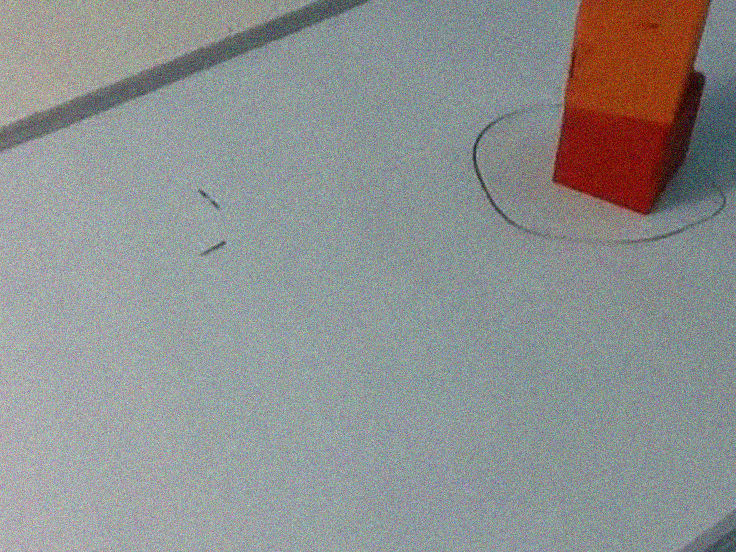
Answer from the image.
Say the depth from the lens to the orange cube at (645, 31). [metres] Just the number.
0.518
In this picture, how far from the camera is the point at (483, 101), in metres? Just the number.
0.646
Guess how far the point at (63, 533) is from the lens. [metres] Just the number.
0.458
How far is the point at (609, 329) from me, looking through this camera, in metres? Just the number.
0.529
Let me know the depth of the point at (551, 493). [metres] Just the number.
0.468
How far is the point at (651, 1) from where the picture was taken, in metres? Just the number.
0.525
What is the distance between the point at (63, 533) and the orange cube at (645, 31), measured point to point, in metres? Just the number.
0.309
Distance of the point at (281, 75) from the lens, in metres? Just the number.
0.666
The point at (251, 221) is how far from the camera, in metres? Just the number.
0.579
